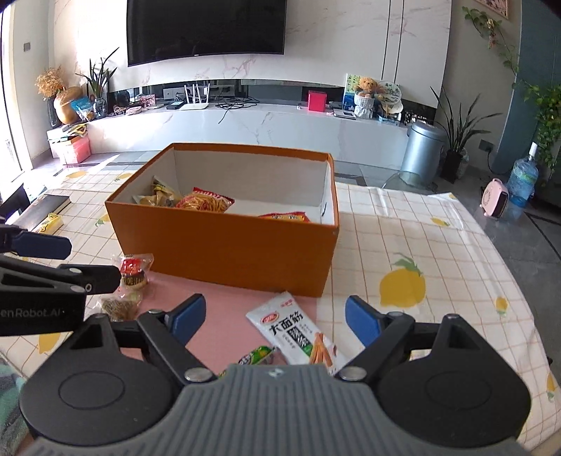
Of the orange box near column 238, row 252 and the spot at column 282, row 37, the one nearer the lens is the orange box near column 238, row 252.
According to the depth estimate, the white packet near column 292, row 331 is 0.3 m from the camera.
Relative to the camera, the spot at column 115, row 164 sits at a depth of 1.6 m.
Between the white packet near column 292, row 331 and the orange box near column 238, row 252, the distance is 0.1 m.
